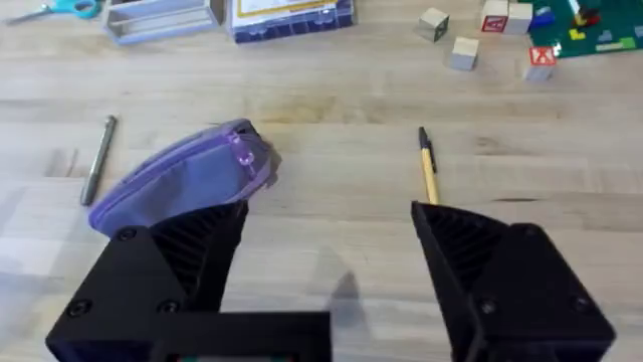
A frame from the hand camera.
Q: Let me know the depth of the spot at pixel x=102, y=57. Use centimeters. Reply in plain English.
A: Estimated at 62.4 cm.
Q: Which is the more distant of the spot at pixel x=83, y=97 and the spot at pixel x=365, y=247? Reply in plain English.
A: The spot at pixel x=83, y=97, by depth.
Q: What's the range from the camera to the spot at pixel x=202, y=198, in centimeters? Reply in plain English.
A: Roughly 43.3 cm from the viewpoint.
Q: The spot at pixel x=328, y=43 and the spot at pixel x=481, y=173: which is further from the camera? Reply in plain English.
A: The spot at pixel x=328, y=43 is more distant.
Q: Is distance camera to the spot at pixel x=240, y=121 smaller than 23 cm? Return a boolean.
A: false
